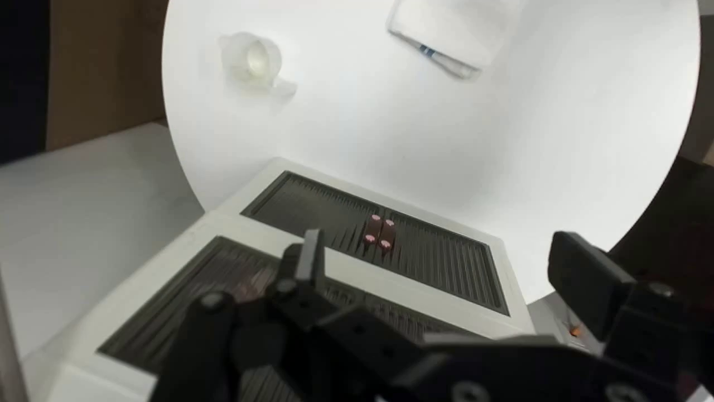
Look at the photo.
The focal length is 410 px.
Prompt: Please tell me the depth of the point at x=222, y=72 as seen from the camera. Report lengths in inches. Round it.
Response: about 31 inches

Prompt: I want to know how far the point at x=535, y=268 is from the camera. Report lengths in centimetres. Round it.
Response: about 78 centimetres

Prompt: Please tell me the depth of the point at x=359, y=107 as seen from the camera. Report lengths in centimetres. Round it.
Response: about 74 centimetres

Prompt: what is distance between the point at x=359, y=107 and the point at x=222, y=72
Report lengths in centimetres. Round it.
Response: about 27 centimetres

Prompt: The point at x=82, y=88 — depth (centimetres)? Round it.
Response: about 117 centimetres

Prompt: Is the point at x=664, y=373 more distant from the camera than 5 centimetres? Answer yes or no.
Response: yes

